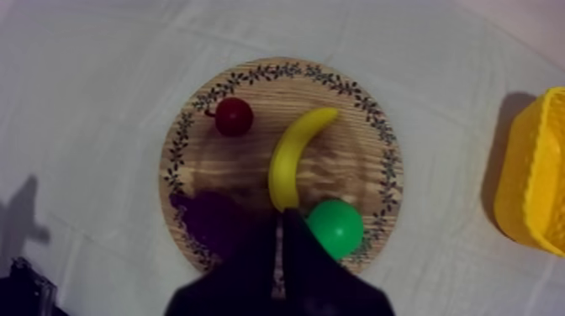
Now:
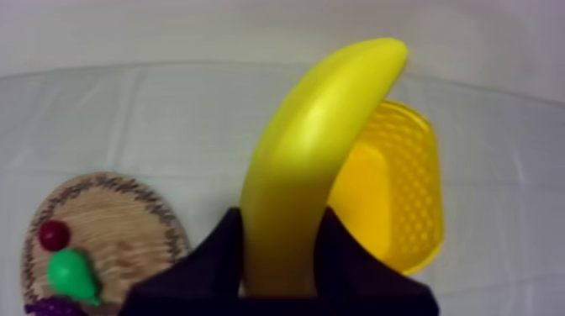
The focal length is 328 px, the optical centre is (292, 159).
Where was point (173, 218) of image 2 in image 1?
[394, 137]
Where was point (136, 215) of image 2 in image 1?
[351, 123]
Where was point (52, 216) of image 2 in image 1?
[233, 94]
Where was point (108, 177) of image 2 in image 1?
[322, 71]
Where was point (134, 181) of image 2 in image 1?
[355, 84]
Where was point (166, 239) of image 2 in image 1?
[382, 159]
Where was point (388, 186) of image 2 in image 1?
[557, 176]
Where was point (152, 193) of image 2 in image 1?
[375, 105]
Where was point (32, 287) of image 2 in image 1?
[176, 172]
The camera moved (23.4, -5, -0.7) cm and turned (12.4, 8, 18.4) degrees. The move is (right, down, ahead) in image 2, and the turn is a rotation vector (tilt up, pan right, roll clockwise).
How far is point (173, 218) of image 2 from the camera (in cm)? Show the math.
Match in image 1: (394, 137)
Lens distortion: too large to triangulate
Depth ≈ 41.9 cm
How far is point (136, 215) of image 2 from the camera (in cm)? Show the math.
Match in image 1: (351, 123)
Lens distortion: too large to triangulate
Depth ≈ 42.0 cm
